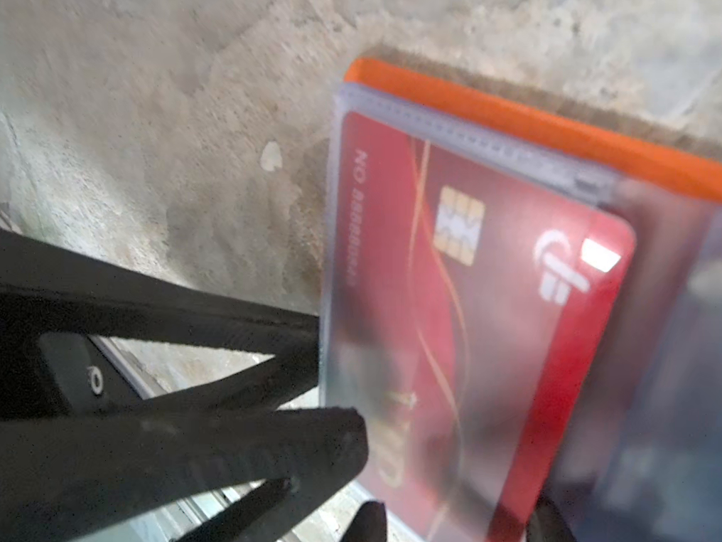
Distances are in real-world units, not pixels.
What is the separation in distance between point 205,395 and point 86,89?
119mm

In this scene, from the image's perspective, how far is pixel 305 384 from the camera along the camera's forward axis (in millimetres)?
127

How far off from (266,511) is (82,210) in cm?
17.5

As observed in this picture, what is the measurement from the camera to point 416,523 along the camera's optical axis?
112mm

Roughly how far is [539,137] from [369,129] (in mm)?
30

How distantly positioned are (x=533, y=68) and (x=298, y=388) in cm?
9.0

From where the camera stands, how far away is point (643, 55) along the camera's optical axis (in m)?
0.059

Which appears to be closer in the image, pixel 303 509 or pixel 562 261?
pixel 562 261

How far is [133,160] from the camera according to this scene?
17.8 cm

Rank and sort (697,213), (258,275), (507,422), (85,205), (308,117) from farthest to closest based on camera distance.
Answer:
(85,205)
(258,275)
(308,117)
(507,422)
(697,213)

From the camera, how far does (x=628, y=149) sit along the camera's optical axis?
0.204 feet

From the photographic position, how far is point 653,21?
0.057 metres

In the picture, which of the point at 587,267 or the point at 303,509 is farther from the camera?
the point at 303,509

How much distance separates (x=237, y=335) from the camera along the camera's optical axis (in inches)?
4.52

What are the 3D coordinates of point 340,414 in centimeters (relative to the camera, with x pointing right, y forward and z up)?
(-0.3, 9.7, -2.6)

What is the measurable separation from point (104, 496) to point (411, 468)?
5.7 cm

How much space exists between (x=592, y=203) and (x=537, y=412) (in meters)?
0.035

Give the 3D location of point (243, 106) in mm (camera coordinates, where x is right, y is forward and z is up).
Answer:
(-28, 126, 39)

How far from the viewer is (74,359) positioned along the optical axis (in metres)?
0.126

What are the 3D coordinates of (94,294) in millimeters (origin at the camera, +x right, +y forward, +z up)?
(-51, 106, -4)

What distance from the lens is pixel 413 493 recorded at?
0.356 feet

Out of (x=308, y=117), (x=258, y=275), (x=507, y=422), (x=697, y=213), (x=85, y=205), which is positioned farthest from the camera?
(x=85, y=205)
